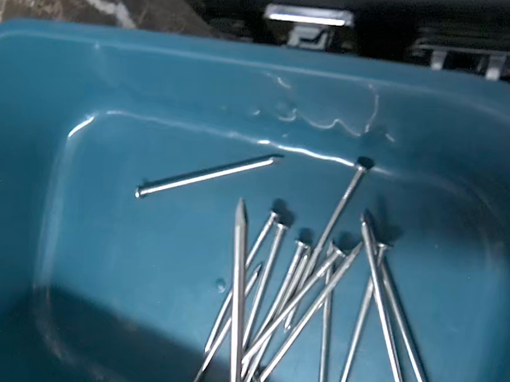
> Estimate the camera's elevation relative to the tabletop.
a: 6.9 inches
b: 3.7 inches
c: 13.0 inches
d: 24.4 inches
a
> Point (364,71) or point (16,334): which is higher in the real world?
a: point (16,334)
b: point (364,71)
b
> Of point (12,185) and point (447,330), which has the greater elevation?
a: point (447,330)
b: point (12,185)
b
